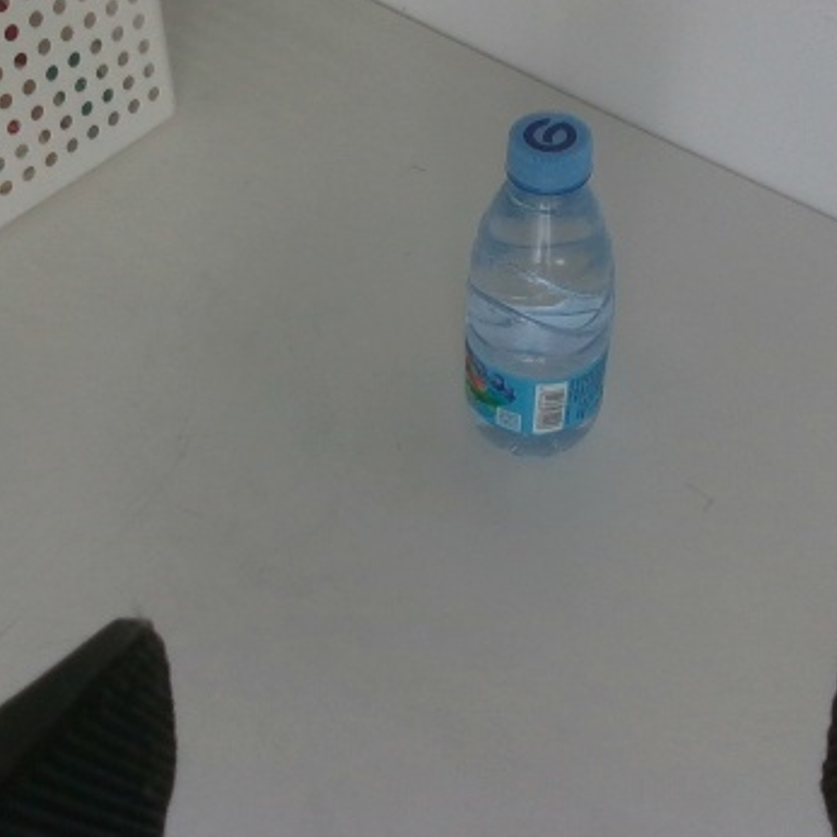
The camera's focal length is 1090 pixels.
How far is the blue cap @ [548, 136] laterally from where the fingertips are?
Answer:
3.0 centimeters right
